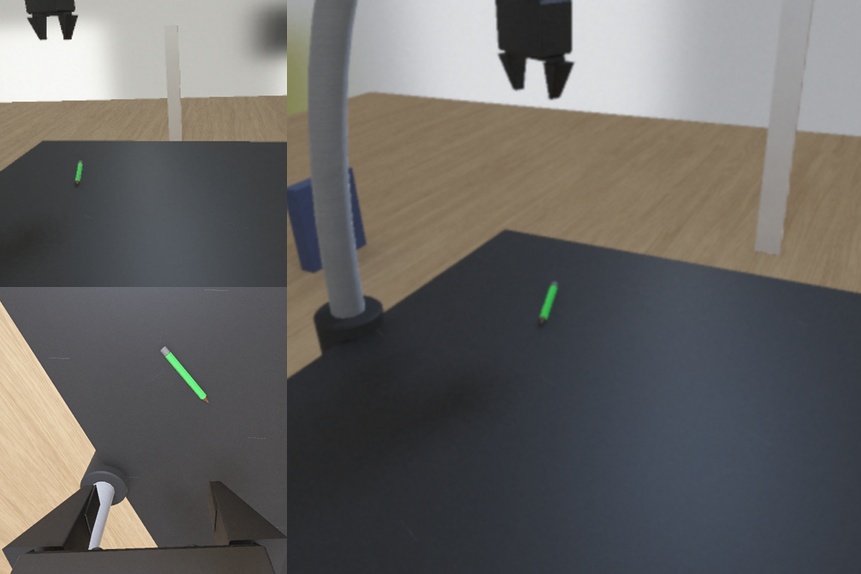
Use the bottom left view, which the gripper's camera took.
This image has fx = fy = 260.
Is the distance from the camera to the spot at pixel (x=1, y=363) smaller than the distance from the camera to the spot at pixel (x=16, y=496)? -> Yes.
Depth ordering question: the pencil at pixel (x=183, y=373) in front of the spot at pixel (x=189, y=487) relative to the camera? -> Yes.
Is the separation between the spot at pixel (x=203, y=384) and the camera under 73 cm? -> Yes.
